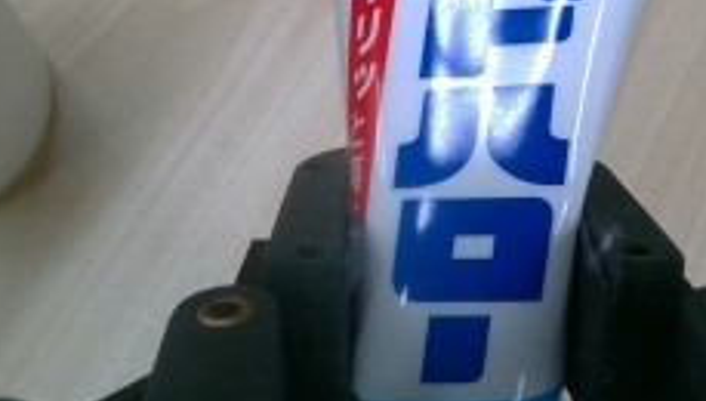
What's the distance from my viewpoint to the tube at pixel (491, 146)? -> around 8.0cm
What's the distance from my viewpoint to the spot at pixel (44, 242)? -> around 18.0cm
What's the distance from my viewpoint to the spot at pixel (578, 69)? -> around 7.9cm
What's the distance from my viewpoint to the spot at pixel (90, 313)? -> around 17.6cm
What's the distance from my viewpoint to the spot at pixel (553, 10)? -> around 7.7cm
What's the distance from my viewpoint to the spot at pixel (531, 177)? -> around 8.1cm
